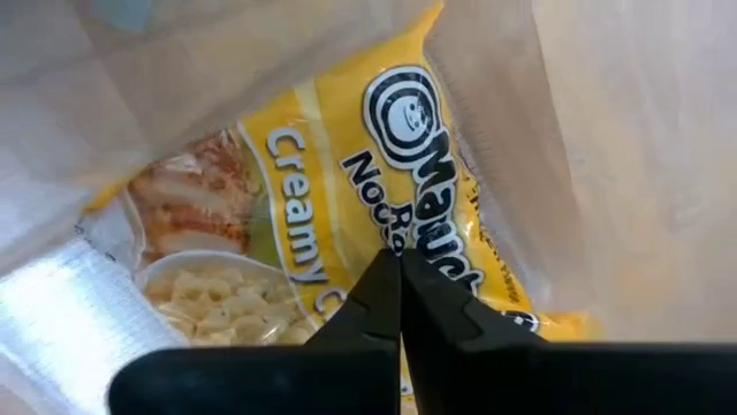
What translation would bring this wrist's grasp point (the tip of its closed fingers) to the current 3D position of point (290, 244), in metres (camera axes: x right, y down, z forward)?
(-0.033, -0.008, 0.001)

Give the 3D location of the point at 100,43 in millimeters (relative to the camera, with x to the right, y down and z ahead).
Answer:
(-84, -52, 118)

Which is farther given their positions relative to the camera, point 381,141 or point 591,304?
point 591,304

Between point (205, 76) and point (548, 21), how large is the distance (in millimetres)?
118

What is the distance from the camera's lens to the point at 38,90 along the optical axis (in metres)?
0.121

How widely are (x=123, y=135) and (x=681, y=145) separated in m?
0.208

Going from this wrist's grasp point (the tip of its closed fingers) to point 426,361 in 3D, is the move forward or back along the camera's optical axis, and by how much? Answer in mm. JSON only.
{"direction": "back", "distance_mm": 33}

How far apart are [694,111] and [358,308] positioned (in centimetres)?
15.9

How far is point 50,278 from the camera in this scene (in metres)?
0.121

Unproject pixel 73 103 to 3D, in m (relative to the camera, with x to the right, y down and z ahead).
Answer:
(-0.097, -0.034, 0.123)

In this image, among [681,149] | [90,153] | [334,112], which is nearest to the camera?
[334,112]

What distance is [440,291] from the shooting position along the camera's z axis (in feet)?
0.258

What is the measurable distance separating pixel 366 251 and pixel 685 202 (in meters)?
0.142

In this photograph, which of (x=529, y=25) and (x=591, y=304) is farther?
(x=591, y=304)

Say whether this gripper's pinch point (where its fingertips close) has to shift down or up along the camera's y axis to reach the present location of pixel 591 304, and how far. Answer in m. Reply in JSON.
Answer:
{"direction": "down", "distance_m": 0.025}

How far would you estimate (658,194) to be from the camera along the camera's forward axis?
0.503 ft

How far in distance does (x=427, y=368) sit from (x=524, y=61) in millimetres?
110

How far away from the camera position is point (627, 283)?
6.50 inches

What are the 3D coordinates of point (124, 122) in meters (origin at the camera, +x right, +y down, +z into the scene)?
(-0.081, -0.028, 0.125)

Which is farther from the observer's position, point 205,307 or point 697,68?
point 697,68

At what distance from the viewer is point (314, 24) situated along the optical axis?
4.79 inches

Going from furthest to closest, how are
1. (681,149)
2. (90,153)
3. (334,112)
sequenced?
(681,149)
(90,153)
(334,112)

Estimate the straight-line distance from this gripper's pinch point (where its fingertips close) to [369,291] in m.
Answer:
0.033

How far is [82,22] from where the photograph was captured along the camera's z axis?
116mm

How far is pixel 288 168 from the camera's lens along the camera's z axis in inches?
4.21

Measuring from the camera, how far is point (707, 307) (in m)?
0.172

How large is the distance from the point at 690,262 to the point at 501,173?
0.330 feet
